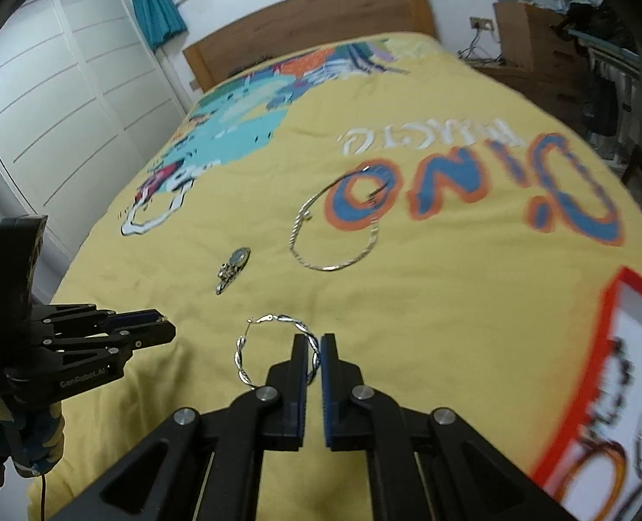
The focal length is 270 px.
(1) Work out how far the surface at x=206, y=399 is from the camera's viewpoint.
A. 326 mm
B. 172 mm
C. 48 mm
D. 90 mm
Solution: B
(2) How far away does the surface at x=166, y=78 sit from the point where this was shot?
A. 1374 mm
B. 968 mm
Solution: A
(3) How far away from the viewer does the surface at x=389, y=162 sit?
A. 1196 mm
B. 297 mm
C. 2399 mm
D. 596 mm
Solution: B
